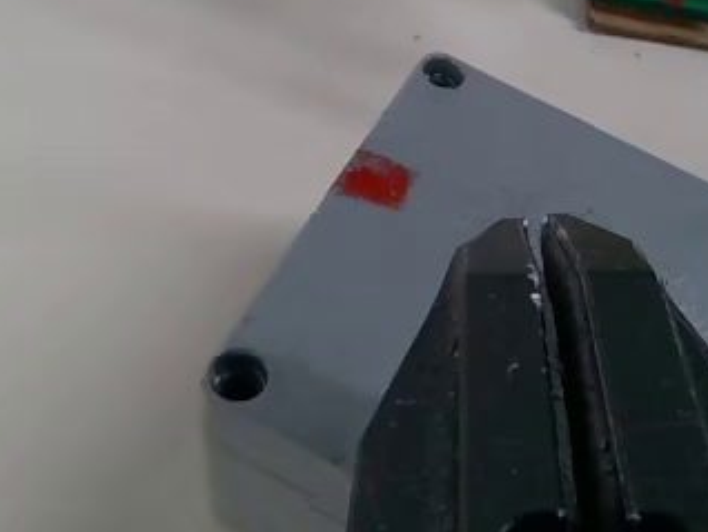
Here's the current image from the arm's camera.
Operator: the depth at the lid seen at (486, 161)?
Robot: approximately 14.2 centimetres
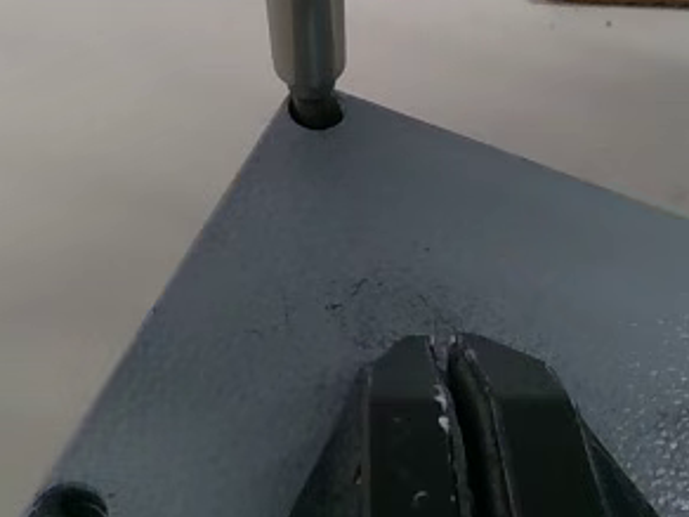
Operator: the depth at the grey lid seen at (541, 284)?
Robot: approximately 11.3 centimetres
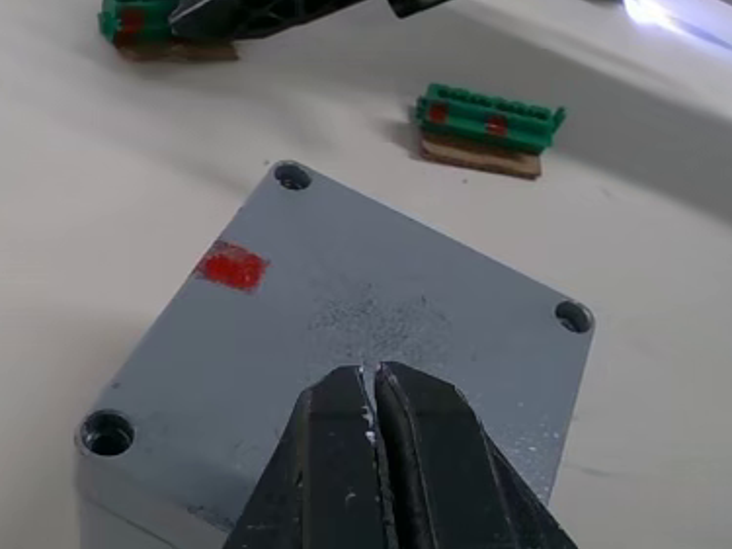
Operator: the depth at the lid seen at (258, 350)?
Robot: approximately 12.6 centimetres
